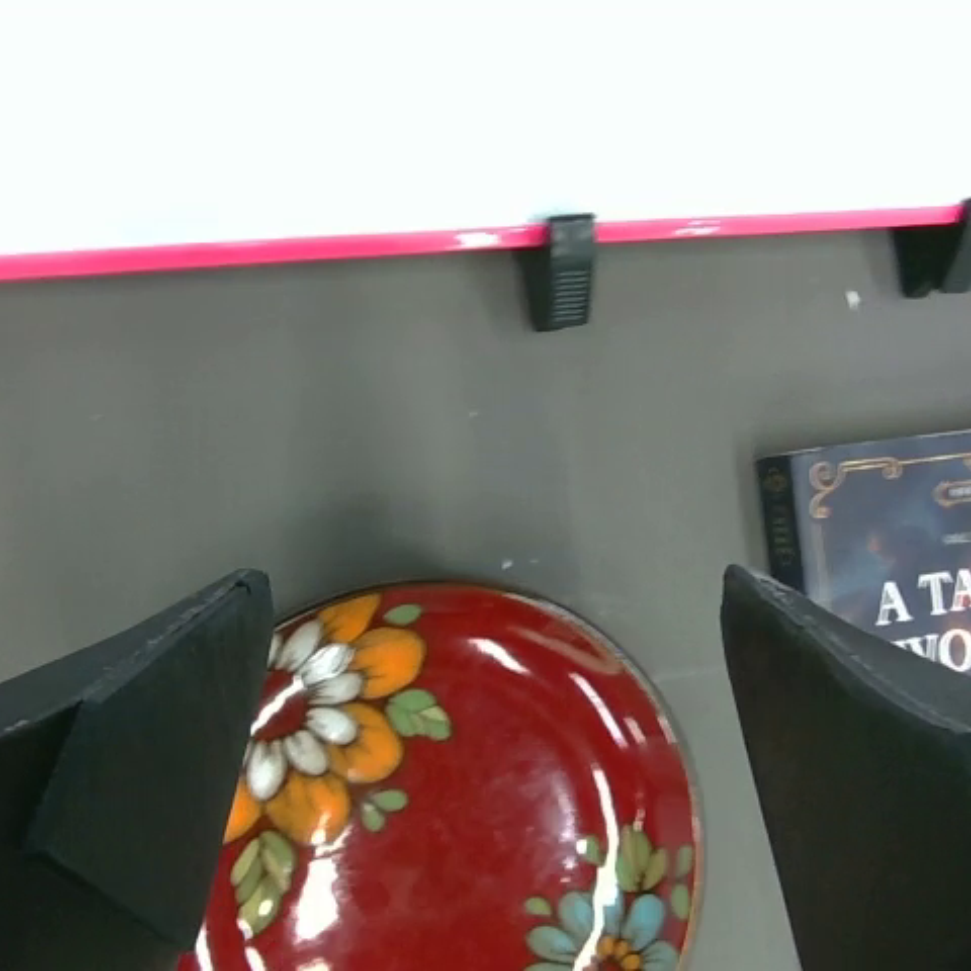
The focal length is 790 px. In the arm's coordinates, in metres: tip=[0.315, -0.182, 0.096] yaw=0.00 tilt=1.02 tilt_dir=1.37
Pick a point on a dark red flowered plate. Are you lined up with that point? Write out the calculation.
Dark red flowered plate: at (466, 798)
Where the gripper would land if lowered vertically: (424, 587)
Error right in the image ≈ 0.015 m
Error up in the image ≈ -0.058 m
Image right, in the arm's axes = (cos(yaw), sin(yaw)) = (cos(0.00), sin(0.00)) = (1.000, 0.000)
Image up, in the arm's axes = (-sin(yaw), cos(yaw)) = (0.000, 1.000)
Move = error right × image right + error up × image up = 0.015 × (1.000, 0.000) + (-0.058) × (0.000, 1.000) = (0.015, -0.058) m
New position = tip + move = (0.315, -0.182) + (0.015, -0.058) = (0.330, -0.240) m
Distance to move = √(0.015² + (-0.058)²) = 0.060 m
Lined up (within 0.02 m)? 0.060 ≥ 0.02, so no
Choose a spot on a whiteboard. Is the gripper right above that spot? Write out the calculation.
Whiteboard: at (17, 136)
Where the gripper would land if lowered vertically: (424, 587)
Error right in the image ≈ -0.095 m
Error up in the image ≈ 0.096 m
Image right, in the arm's axes = (cos(yaw), sin(yaw)) = (cos(0.00), sin(0.00)) = (1.000, 0.000)
Image up, in the arm's axes = (-sin(yaw), cos(yaw)) = (0.000, 1.000)
Move = error right × image right + error up × image up = -0.095 × (1.000, 0.000) + 0.096 × (0.000, 1.000) = (-0.095, 0.096) m
New position = tip + move = (0.315, -0.182) + (-0.095, 0.096) = (0.220, -0.086) m
Distance to move = √((-0.095)² + 0.096²) = 0.135 m
Lined up (within 0.02 m)? 0.135 ≥ 0.02, so no
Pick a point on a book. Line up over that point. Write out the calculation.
Book: at (959, 545)
Where the gripper would land if lowered vertically: (424, 587)
Error right in the image ≈ 0.175 m
Error up in the image ≈ 0.012 m
Image right, in the arm's axes = (cos(yaw), sin(yaw)) = (cos(0.00), sin(0.00)) = (1.000, 0.000)
Image up, in the arm's axes = (-sin(yaw), cos(yaw)) = (0.000, 1.000)
Move = error right × image right + error up × image up = 0.175 × (1.000, 0.000) + 0.012 × (0.000, 1.000) = (0.175, 0.012) m
New position = tip + move = (0.315, -0.182) + (0.175, 0.012) = (0.490, -0.170) m
Distance to move = √(0.175² + 0.012²) = 0.175 m
Lined up before moving (within 0.02 m)? 0.175 ≥ 0.02, so no
